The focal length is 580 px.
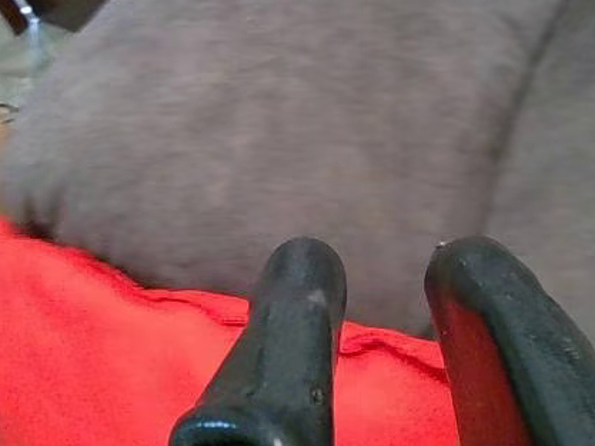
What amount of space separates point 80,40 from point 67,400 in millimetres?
201

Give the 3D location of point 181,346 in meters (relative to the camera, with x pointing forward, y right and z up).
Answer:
(0.234, -0.047, -0.050)

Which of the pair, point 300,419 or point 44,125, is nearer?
point 300,419

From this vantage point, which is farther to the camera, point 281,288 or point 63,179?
point 63,179

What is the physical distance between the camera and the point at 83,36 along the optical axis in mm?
331

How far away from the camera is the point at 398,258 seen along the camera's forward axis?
266 mm

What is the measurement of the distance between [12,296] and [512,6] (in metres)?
0.34

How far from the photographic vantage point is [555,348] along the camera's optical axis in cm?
6.6

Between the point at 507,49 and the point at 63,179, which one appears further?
the point at 507,49

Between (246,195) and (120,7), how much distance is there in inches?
6.28

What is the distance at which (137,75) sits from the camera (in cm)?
28.3

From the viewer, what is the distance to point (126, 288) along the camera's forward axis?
26.3 centimetres

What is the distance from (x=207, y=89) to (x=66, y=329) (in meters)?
0.13

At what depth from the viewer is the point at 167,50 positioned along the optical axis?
28.8cm

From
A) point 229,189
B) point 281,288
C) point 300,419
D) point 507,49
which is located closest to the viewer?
point 300,419

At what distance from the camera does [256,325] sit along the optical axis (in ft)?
0.24

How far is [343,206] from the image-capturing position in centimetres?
25.8

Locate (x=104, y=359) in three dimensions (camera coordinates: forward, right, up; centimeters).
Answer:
(24.6, -8.3, -5.9)

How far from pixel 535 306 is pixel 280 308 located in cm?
3.3

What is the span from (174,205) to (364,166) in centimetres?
8.8

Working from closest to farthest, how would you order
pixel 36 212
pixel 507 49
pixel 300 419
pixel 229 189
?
1. pixel 300 419
2. pixel 229 189
3. pixel 36 212
4. pixel 507 49

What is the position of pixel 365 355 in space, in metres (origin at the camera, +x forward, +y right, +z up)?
(0.211, 0.025, -0.048)

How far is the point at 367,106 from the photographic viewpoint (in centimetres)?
27.5
